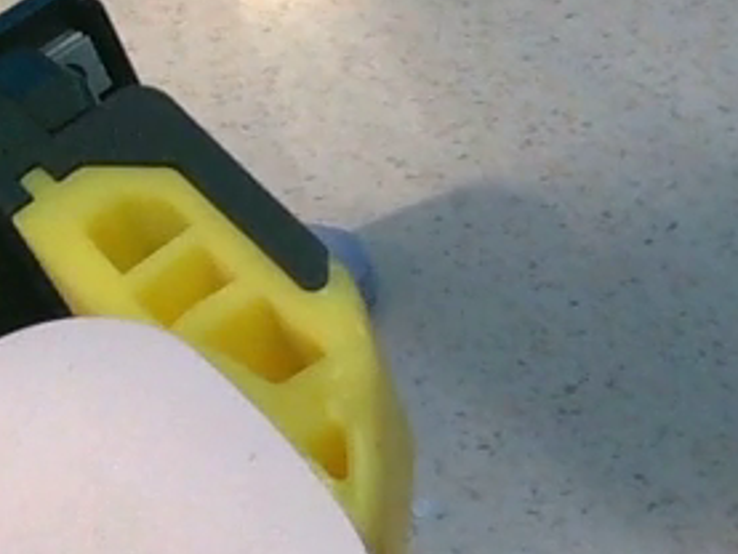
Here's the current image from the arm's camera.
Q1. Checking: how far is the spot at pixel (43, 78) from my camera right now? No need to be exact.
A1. It's about 138 millimetres away.

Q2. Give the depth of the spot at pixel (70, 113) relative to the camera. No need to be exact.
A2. The depth is 133 millimetres.

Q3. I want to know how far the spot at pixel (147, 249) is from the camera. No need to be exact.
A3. Roughly 129 millimetres.

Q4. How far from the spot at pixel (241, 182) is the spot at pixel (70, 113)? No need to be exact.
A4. ~26 millimetres

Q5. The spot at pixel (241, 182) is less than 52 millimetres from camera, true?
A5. No.

